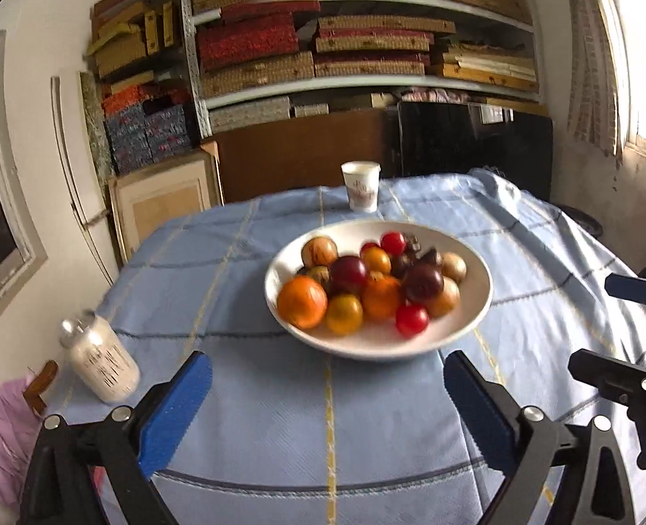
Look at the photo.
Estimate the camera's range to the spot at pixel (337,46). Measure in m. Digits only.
1.0
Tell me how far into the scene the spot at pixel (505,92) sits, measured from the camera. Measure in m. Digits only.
1.1
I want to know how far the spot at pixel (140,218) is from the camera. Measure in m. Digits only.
1.2
